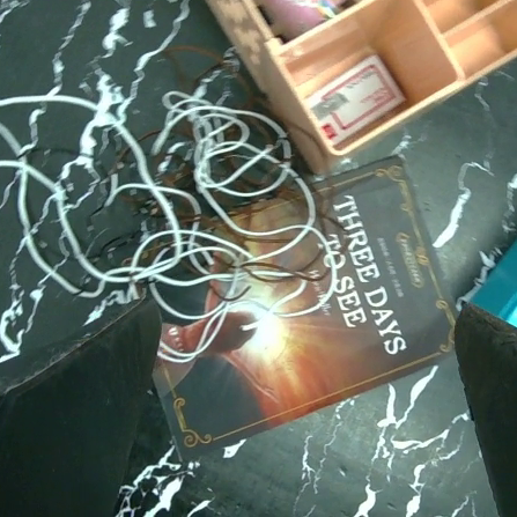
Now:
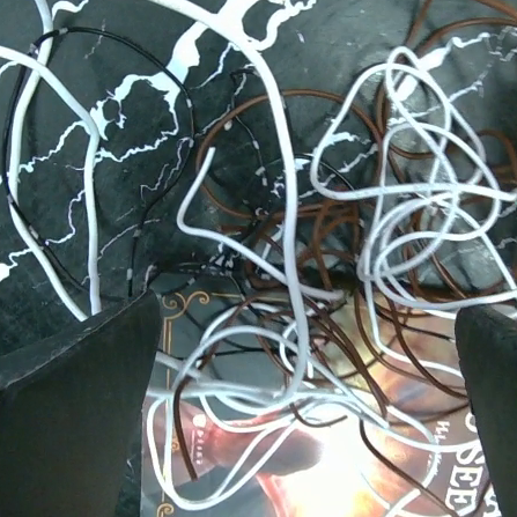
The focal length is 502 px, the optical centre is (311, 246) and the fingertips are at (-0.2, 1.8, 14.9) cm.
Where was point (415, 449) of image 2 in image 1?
[308, 296]
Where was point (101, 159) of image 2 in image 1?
[67, 209]
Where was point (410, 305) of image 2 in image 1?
[240, 196]
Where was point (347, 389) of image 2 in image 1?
[247, 272]
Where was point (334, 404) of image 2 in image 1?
[240, 281]
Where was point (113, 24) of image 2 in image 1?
[51, 144]
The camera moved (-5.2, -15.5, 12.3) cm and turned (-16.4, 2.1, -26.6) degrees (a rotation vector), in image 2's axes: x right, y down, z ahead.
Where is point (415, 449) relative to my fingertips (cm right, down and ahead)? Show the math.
Match in image 1: (308, 296)
Lens distortion: small
Without the rotation = (308, 296) rotated by (16.4, -2.1, 26.6) degrees = (301, 145)
Disparity in y = 145 - 449 = -304 px
Pixels from centre = 145 - 246 = -101 px
Depth = (focal length · move down - pixels from centre · move ahead) / disparity = (502 · (-15.5) - (-101) · 12.3) / (-304) = (-7781 - (-1242.3)) / (-304) = -6538.7 / (-304) = 21.5 cm
Right of the camera = (x - centre x) · depth / focal length = (415 - 311) · 21.5 / 502 = 4.5 cm
Down from the camera = (y - centre y) · depth / focal length = (449 - 246) · 21.5 / 502 = 8.7 cm
Offset = (right, down, depth) - fingertips = (4.5, 8.7, 21.5) - (-0.2, 1.8, 14.9) = (4.7, 6.9, 6.6) cm
Is that point where the fingertips would close? no
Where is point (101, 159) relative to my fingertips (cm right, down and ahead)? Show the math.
Match in image 1: (67, 209)
Lens distortion: small
Without the rotation = (67, 209) rotated by (16.4, -2.1, 26.6) degrees = (102, -67)
Disparity in y = -67 - 159 = -226 px
Pixels from centre = -67 - 246 = -313 px
Depth = (focal length · move down - pixels from centre · move ahead) / disparity = (502 · (-15.5) - (-313) · 12.3) / (-226) = (-7781 - (-3849.9)) / (-226) = -3931.1 / (-226) = 17.4 cm
Right of the camera = (x - centre x) · depth / focal length = (101 - 311) · 17.4 / 502 = -7.3 cm
Down from the camera = (y - centre y) · depth / focal length = (159 - 246) · 17.4 / 502 = -3.0 cm
Offset = (right, down, depth) - fingertips = (-7.3, -3.0, 17.4) - (-0.2, 1.8, 14.9) = (-7.1, -4.8, 2.5) cm
Is that point where the fingertips would close? no
